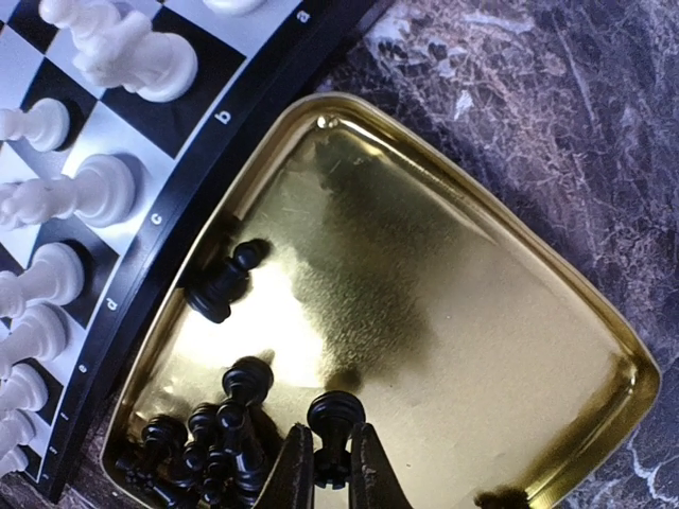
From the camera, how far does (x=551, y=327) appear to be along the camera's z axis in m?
0.106

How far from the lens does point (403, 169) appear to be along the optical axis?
0.318ft

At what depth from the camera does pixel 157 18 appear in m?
0.075

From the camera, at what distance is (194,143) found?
3.27 inches

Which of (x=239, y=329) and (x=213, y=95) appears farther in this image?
(x=239, y=329)

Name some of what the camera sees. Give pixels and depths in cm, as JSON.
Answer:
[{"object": "yellow tray", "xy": [457, 287], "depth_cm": 10.4}]

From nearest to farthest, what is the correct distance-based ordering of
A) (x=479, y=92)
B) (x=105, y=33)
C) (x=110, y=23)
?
(x=105, y=33), (x=110, y=23), (x=479, y=92)

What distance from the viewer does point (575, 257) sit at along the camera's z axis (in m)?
0.103

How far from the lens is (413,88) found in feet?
0.307

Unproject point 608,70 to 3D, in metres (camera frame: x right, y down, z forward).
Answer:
(0.094, -0.063, 0.087)

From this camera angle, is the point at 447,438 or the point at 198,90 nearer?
the point at 198,90

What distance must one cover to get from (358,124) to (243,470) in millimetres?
117

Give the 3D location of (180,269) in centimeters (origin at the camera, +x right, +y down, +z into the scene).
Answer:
(-4.0, 0.4, 9.2)

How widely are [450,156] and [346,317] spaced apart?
56 mm

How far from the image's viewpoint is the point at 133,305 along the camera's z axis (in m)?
0.094

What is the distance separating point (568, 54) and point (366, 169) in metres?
0.079

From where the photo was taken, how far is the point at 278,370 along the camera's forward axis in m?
0.113
